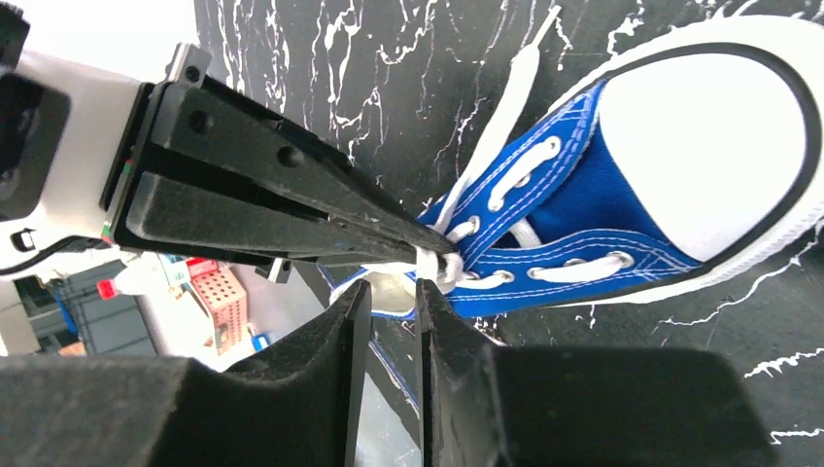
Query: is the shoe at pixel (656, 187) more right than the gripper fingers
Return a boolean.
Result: true
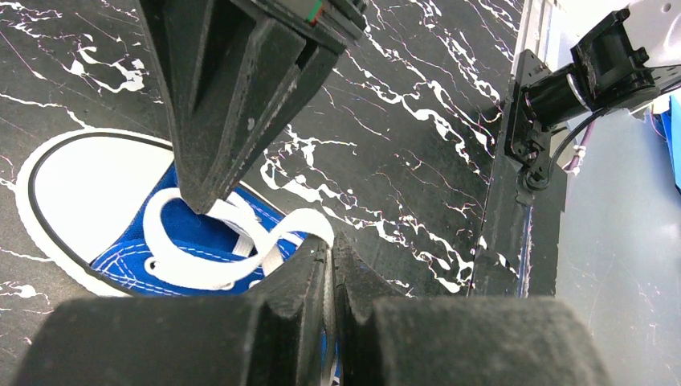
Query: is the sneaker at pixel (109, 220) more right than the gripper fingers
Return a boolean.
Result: false
